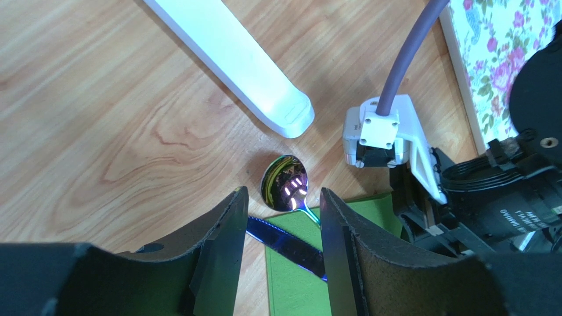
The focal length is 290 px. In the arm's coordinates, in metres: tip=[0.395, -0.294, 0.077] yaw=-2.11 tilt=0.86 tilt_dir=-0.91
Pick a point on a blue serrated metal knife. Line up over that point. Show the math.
Blue serrated metal knife: at (290, 246)
Going straight down, the gripper lands at: (249, 178)
Error right in the picture ≈ 0.033 m
Error up in the picture ≈ -0.057 m
Picture right, in the arm's axes = (cos(yaw), sin(yaw)) = (cos(-2.11), sin(-2.11)) = (-0.513, -0.858)
Picture up, in the arm's axes = (-sin(yaw), cos(yaw)) = (0.858, -0.513)
Move = error right * picture right + error up * picture up = 0.033 * (-0.513, -0.858) + (-0.057) * (0.858, -0.513) = (-0.066, 0.001) m
Goal = tip + move = (0.395, -0.294) + (-0.066, 0.001) = (0.329, -0.293) m
Distance to move = sqrt((-0.066)^2 + 0.001^2) = 0.066 m
Lined up to begin with (within 0.02 m)? 0.066 >= 0.02, so no
